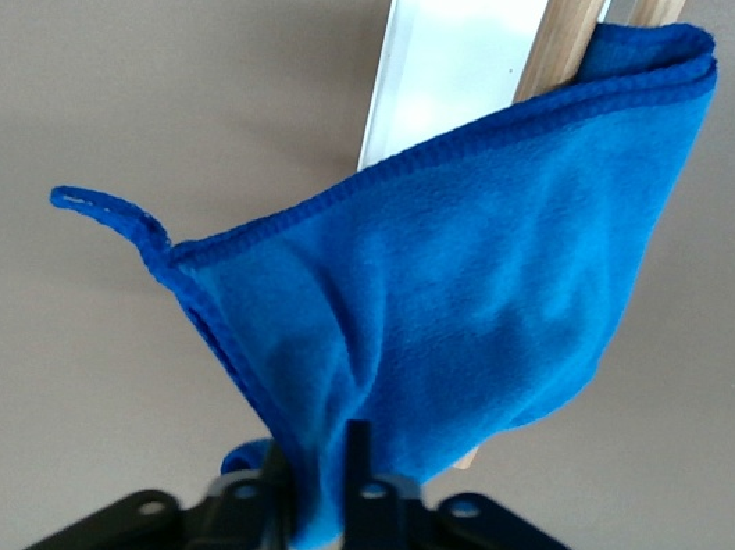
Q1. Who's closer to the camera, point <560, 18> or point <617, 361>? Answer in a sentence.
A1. Point <560, 18> is nearer the lens.

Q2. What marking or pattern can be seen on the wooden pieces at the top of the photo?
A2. They have a visible wood grain running along their length.

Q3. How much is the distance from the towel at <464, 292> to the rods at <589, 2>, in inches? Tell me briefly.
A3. Straight line: 3 in.

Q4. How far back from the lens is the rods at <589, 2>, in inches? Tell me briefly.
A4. Depth: 6 in.

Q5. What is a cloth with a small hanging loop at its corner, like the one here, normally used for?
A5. Wiping, cleaning or drying

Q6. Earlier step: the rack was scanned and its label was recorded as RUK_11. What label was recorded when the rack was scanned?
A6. The label recorded for the rack was RUK_11.

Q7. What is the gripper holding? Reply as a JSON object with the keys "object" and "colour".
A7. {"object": "cloth", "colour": "blue"}

